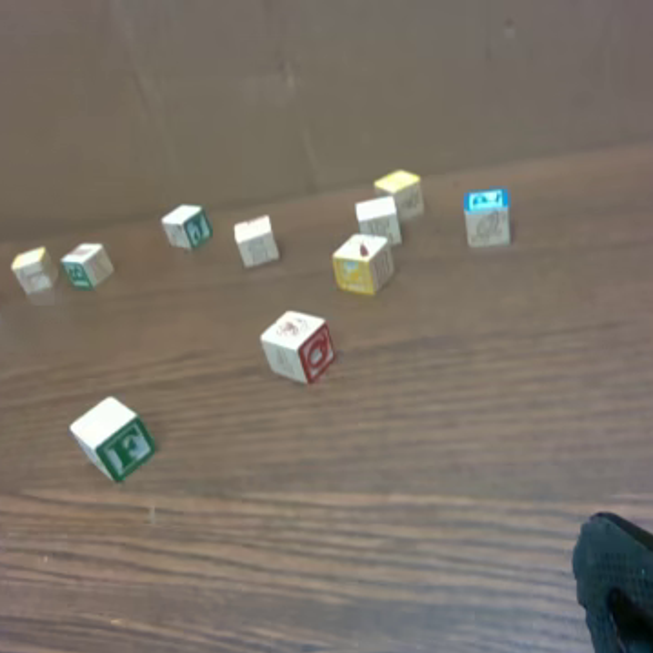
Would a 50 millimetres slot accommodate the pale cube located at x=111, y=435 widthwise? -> Yes.
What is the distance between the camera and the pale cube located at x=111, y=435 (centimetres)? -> 32.0 centimetres.
